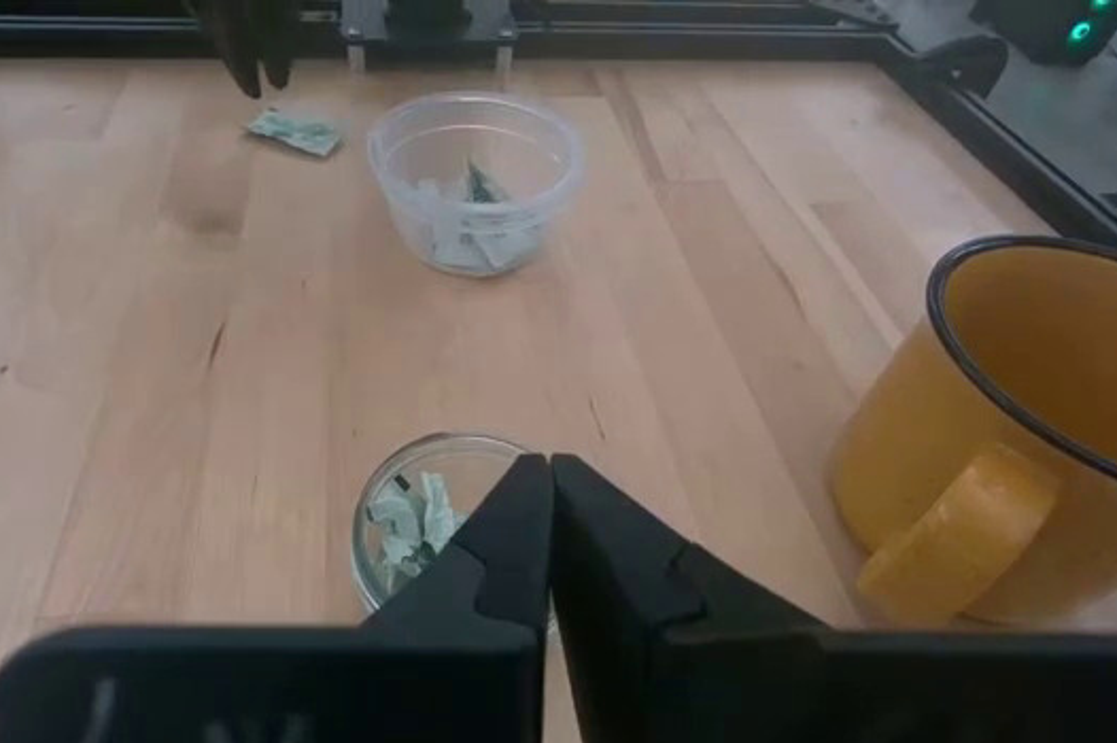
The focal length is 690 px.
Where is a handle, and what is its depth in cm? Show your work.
Position in the image: (926, 574)
Opposite edges: (889, 613), (1036, 466)
Apparent size = √((1036 − 889)² + (613 − 466)²) = 208 px
Physical size ≈ 6.1 cm
Distance = focal length × physical size ÷ apparent size = 690 × 6.1 ÷ 208 = 20.2 cm
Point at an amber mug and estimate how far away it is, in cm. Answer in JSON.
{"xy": [999, 474], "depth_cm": 18.5}
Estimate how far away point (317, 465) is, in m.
0.266
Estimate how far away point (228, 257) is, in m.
0.342
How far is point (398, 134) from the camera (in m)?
0.342
